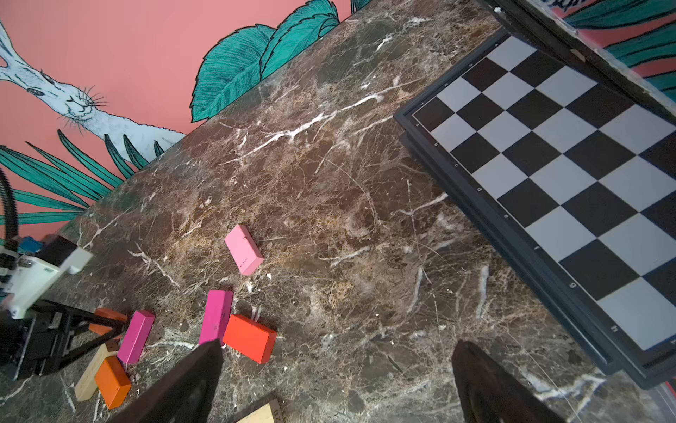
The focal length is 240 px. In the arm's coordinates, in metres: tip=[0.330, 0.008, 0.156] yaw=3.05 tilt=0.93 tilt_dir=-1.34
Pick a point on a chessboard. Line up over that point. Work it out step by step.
Chessboard: at (549, 164)
Spot straight below the gripper: (398, 337)
Gap right in the image ≈ 0.131 m
Gap up in the image ≈ 0.115 m
Image right, in the arm's axes = (cos(yaw), sin(yaw)) = (cos(3.05), sin(3.05)) = (-0.996, 0.091)
Image up, in the arm's axes = (-sin(yaw), cos(yaw)) = (-0.091, -0.996)
Move = gap right × image right + gap up × image up = 0.131 × (-0.996, 0.091) + 0.115 × (-0.091, -0.996) = (-0.141, -0.103) m
New position = tip + move = (0.330, 0.008) + (-0.141, -0.103) = (0.189, -0.095) m
Length of the move = √((-0.141)² + (-0.103)²) = 0.175 m
Lined up already (within 0.02 m)? 0.175 ≥ 0.02, so no
